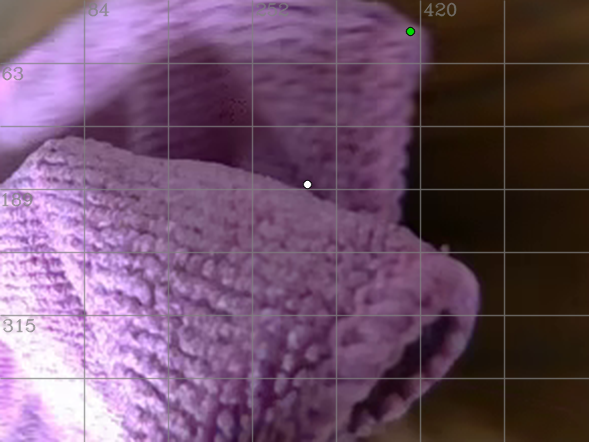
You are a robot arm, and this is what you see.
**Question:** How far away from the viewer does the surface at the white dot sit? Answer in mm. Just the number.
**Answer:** 95

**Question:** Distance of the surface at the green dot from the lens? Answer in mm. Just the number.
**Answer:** 82

